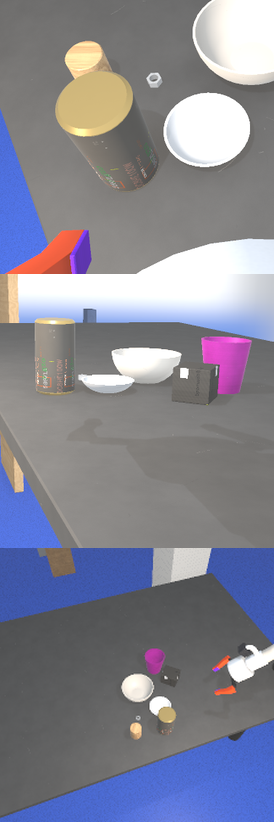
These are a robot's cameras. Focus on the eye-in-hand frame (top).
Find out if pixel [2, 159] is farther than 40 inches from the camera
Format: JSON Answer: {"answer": true}
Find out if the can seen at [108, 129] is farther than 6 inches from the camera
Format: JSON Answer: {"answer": true}
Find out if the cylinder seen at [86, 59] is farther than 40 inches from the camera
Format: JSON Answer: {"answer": false}
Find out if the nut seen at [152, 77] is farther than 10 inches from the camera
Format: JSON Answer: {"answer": true}
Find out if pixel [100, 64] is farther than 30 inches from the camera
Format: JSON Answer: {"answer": false}
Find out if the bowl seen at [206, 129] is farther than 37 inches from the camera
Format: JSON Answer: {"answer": false}
